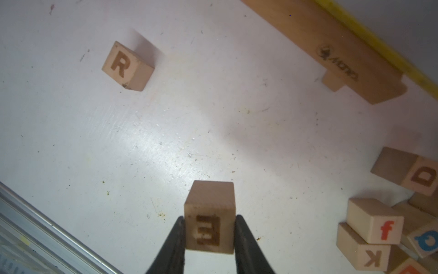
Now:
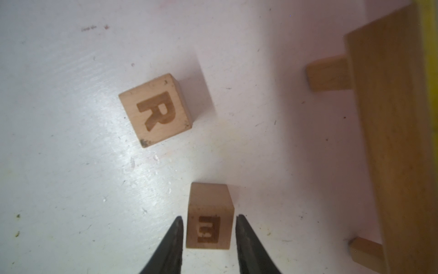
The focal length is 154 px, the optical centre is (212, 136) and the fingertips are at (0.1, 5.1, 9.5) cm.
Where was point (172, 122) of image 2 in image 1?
[130, 67]
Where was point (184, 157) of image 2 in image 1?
[162, 94]
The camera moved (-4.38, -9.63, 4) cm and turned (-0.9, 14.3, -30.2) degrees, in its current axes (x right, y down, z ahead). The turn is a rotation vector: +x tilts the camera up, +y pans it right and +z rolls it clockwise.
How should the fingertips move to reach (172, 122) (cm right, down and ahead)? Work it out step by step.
In image 1: (130, 67)
Lens distortion: small
Corrected for the turn = (130, 67) rotated by (0.9, -14.3, 30.2) degrees = (131, 6)
Shift in y = 6 - 122 = -116 px
Pixels from centre = 6 - 136 = -130 px
Depth = (focal length · move down - pixels from centre · move ahead) / shift = (154 · (-9.63) - (-130) · 4) / (-116) = (-1483.02 - (-520)) / (-116) = -963.02 / (-116) = 8.3 cm
Right of the camera = (x - centre x) · depth / focal length = (172 - 212) · 8.3 / 154 = -2.2 cm
Down from the camera = (y - centre y) · depth / focal length = (122 - 136) · 8.3 / 154 = -0.8 cm
From the fingertips = (right, down, depth) - fingertips = (-2.2, -0.8, 8.3) - (0.1, 5.1, 9.5) = (-2.3, -5.9, -1.2) cm
If I closed now, would that point be between the fingertips? no
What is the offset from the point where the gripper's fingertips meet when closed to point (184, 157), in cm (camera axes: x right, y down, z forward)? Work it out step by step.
In image 1: (162, 94)
Lens distortion: small
Corrected for the turn = (162, 94) rotated by (0.9, -14.3, 30.2) degrees = (150, 55)
Shift in y = 55 - 157 = -102 px
Pixels from centre = 55 - 136 = -81 px
Depth = (focal length · move down - pixels from centre · move ahead) / shift = (154 · (-9.63) - (-81) · 4) / (-102) = (-1483.02 - (-324)) / (-102) = -1159.02 / (-102) = 11.4 cm
Right of the camera ≈ -2.1 cm
Down from the camera ≈ 1.4 cm
From the fingertips = (right, down, depth) - fingertips = (-2.1, 1.4, 11.4) - (0.1, 5.1, 9.5) = (-2.2, -3.7, 1.9) cm
If I closed now, would that point be between the fingertips? no
